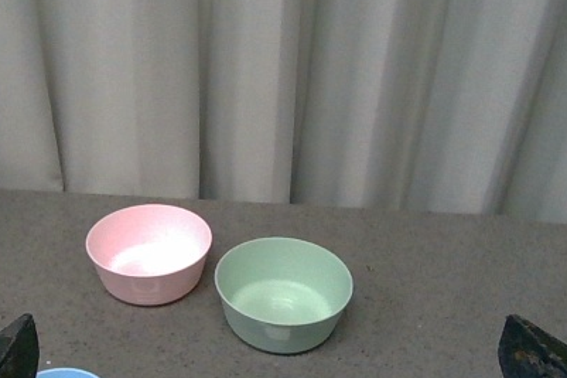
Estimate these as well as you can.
To grab the round pale green plastic bowl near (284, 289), do I steer left or right? Right
Robot self-check: advance 22 cm in gripper direction; still short of the round pale green plastic bowl? Yes
